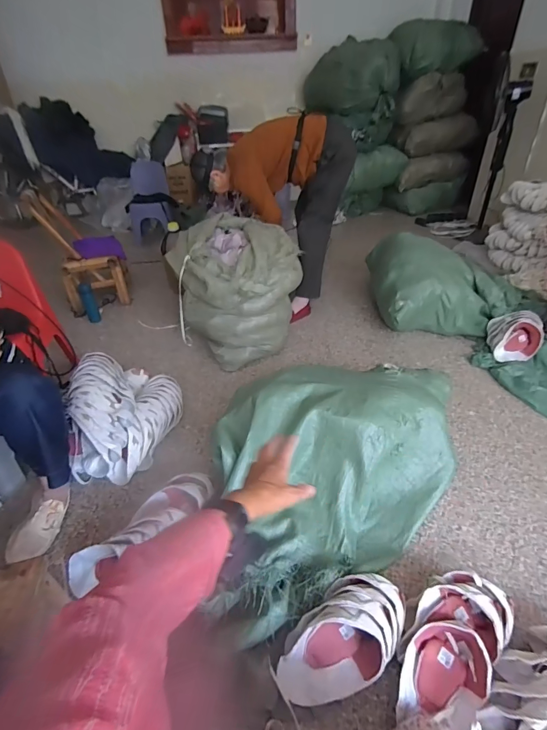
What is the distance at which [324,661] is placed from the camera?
0.732 m

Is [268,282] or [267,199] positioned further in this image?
[267,199]

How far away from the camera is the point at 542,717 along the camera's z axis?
624mm

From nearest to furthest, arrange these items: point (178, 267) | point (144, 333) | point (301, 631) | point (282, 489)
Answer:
point (282, 489) → point (301, 631) → point (178, 267) → point (144, 333)

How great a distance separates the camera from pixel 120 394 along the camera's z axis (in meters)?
1.166

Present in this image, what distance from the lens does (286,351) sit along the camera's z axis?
1.730m

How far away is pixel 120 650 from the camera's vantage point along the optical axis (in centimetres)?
25.9

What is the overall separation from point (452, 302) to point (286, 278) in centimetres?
76.8

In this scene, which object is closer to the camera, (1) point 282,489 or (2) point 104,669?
(2) point 104,669

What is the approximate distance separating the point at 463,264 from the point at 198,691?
1.849 m

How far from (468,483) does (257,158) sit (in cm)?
168.6

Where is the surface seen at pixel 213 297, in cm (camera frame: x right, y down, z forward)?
(-24.0, -26.9, 145.0)

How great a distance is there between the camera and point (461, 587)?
0.772m

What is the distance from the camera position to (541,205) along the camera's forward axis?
2161 mm

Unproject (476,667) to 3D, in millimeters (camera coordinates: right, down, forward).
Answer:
(395, 588, 704)

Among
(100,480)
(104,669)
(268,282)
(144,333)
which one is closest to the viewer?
(104,669)

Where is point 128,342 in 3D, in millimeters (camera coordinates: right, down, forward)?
(-745, -115, 1863)

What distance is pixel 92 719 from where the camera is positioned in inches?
8.23

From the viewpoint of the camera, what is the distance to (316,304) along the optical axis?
2.061 metres

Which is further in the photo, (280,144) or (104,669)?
(280,144)

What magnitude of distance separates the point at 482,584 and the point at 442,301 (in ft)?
3.915

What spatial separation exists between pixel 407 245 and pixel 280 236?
617 millimetres

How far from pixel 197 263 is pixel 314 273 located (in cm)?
67.3
